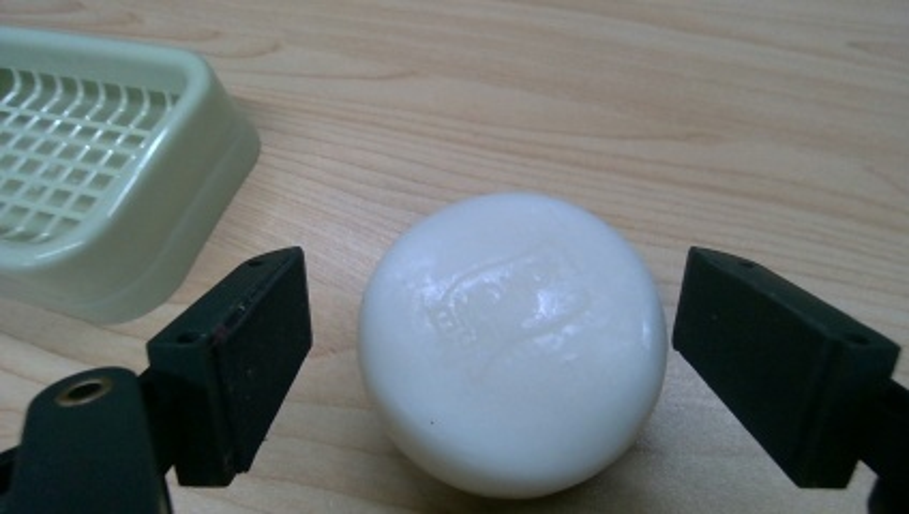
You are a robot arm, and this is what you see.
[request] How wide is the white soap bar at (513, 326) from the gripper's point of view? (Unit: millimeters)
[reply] Around 62mm
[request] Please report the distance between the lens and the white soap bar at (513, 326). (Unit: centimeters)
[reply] Around 9.3cm
